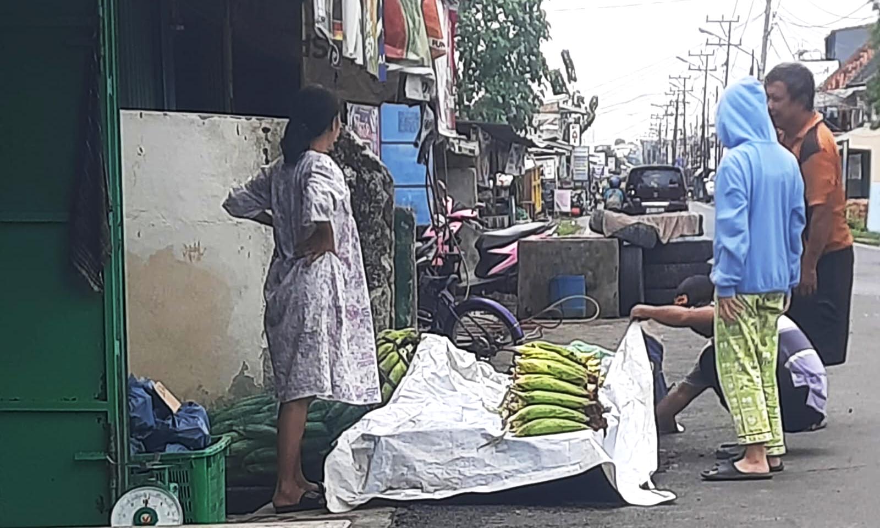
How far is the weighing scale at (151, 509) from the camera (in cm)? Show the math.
Edges: (110, 515), (183, 512)
Physical size ≈ 29.6 cm
Size in the image = sqrt((183 - 110)^2 + (515 - 512)^2) = 73 px
Focal length ≈ 1210 px
Distance = focal length * physical size / size in the image = 1210 * 29.6 / 73 = 490.6 cm
